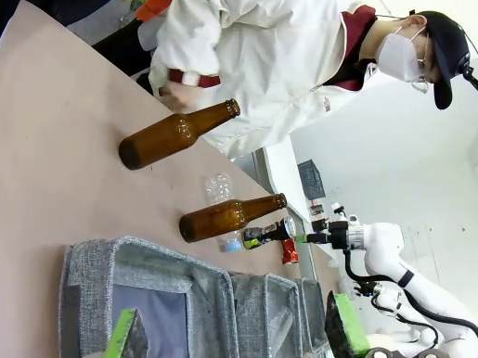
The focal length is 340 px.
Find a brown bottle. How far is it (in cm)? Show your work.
Position in the image: (177, 132)
Edges: (171, 115), (187, 147)
Size in the image = √((187 − 171)² + (147 − 115)²) = 36 px
Real size ≈ 5.2 cm
Distance from the camera = focal length × real size / size in the image = 340 × 5.2 / 36 = 49.1 cm
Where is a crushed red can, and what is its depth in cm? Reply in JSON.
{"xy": [289, 249], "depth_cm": 113.1}
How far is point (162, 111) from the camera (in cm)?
65.2
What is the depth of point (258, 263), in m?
0.90
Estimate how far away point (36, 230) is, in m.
0.33
